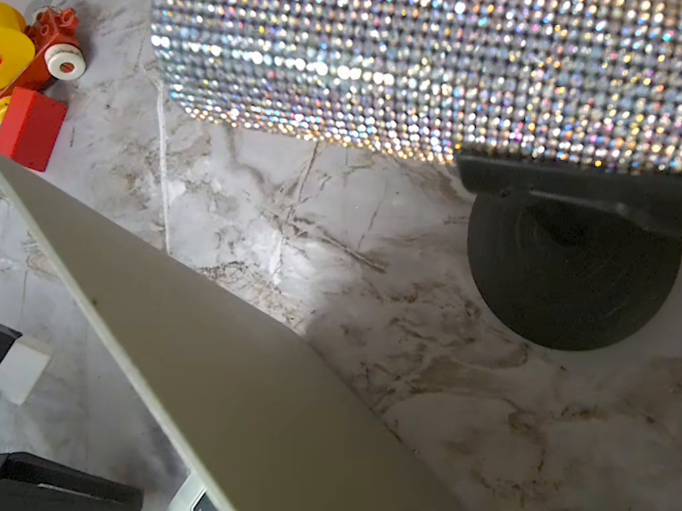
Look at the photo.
Between the spot at pixel (450, 355) and the spot at pixel (410, 142), the one lying at greater depth is the spot at pixel (450, 355).
Out of the spot at pixel (663, 71) and the spot at pixel (679, 389), the one further from the camera is the spot at pixel (679, 389).
The distance from the camera to the spot at pixel (427, 299) is 0.317 meters.
Comparing how far the spot at pixel (431, 226) and the spot at pixel (503, 63) are from the camera, the nearer is the spot at pixel (503, 63).
In the real scene, the spot at pixel (450, 355) and the spot at pixel (410, 142) are separated by 0.215 meters, point to point.
